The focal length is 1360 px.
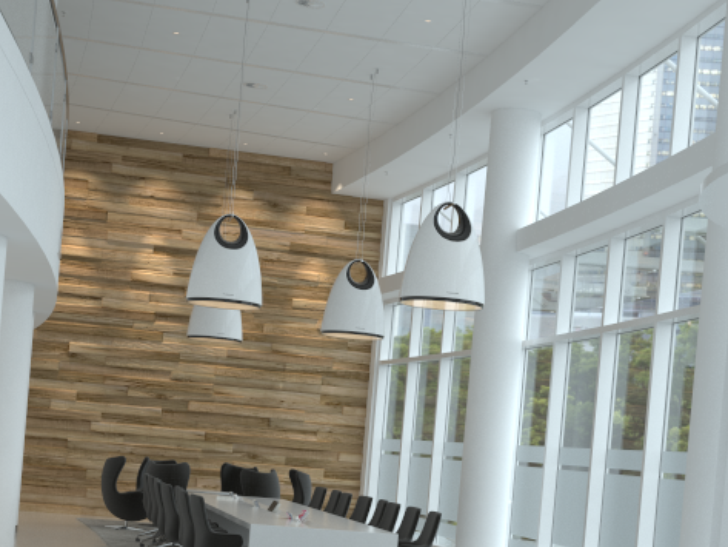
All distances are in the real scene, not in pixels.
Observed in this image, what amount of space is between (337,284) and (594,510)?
5.05m

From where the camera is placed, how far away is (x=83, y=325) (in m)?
24.1

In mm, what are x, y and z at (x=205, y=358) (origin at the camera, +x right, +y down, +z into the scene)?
(-2844, 1519, 24508)

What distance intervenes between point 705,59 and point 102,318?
13146 mm

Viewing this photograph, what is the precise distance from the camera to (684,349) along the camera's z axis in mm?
13772

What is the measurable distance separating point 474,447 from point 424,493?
4.75 meters

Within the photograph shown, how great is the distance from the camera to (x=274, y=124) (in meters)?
22.7

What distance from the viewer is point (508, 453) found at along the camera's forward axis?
700 inches

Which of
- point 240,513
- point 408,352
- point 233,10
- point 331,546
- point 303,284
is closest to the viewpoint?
point 331,546

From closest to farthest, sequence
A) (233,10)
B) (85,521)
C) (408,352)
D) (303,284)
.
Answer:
(233,10)
(85,521)
(408,352)
(303,284)

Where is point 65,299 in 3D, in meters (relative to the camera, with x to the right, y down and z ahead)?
(-5.24, 0.47, 24.11)

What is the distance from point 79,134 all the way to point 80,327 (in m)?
3.36

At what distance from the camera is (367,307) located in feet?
60.4

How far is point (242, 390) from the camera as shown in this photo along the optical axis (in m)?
24.6

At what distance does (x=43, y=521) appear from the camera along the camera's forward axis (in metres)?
21.4

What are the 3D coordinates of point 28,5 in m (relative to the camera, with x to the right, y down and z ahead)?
(-2.53, -1.99, 10.69)

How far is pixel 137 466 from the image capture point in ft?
78.8

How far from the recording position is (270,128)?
2306 centimetres

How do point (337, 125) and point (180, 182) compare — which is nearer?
point (337, 125)

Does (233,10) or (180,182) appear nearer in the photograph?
(233,10)

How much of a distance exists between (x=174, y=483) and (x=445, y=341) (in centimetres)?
496

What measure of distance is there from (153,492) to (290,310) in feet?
24.5

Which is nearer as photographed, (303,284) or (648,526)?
(648,526)
